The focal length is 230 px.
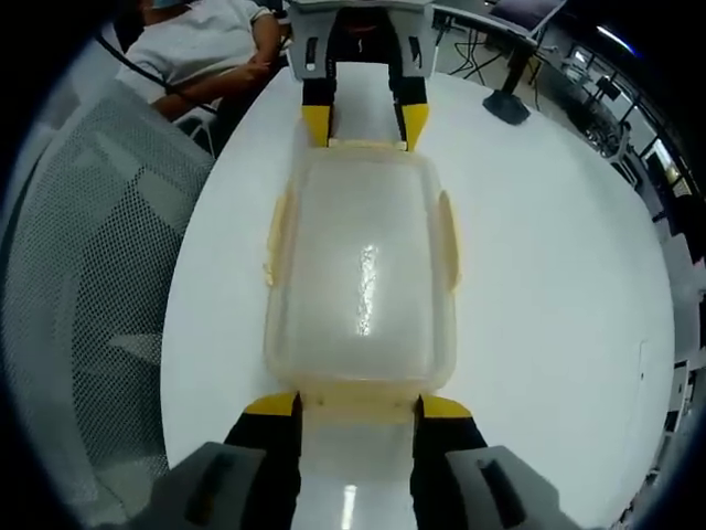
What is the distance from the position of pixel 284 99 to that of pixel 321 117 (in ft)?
0.449

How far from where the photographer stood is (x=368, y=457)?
0.360 ft

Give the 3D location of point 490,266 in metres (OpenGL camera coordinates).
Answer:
(0.098, 0.010, -0.148)

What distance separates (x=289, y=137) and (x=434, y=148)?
137 millimetres

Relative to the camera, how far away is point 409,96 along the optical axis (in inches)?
5.08

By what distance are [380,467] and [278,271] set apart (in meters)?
0.139

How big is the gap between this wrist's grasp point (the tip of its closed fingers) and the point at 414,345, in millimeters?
29

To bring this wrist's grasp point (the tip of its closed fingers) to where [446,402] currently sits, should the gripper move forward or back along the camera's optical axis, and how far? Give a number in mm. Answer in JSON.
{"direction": "back", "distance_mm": 35}

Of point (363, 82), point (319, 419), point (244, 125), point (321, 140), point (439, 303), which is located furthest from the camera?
point (363, 82)

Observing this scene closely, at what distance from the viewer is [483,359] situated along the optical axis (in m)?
0.128

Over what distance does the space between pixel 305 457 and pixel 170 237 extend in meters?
0.210

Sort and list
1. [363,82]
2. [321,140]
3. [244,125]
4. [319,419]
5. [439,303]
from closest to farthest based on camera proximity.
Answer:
[319,419] → [439,303] → [321,140] → [244,125] → [363,82]

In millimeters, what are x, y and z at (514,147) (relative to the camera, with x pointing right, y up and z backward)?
(191, 159, -196)

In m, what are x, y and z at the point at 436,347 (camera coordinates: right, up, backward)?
(0.049, -0.041, -0.130)

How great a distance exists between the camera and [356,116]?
19.7 cm

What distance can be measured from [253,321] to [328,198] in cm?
10.1

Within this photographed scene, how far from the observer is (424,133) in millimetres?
191

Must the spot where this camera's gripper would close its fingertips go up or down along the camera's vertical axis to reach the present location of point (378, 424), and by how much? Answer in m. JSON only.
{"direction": "down", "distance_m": 0.028}

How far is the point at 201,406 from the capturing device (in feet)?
0.379

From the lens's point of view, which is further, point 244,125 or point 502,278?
point 244,125

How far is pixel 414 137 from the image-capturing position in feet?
0.517

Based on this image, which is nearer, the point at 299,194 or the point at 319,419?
the point at 319,419

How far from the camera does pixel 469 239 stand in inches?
6.06

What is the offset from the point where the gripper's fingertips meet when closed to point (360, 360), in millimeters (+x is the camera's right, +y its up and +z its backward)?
(-8, 9, 0)

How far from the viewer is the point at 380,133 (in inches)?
7.39

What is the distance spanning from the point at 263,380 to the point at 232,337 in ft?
0.112
